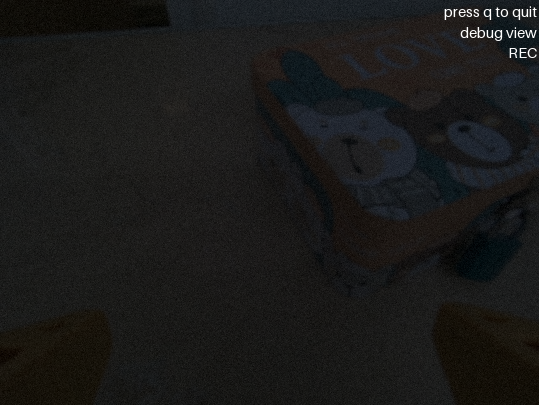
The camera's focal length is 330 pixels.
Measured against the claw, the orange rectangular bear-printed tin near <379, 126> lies right.
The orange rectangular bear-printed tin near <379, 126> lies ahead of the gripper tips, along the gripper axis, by 7.2cm.
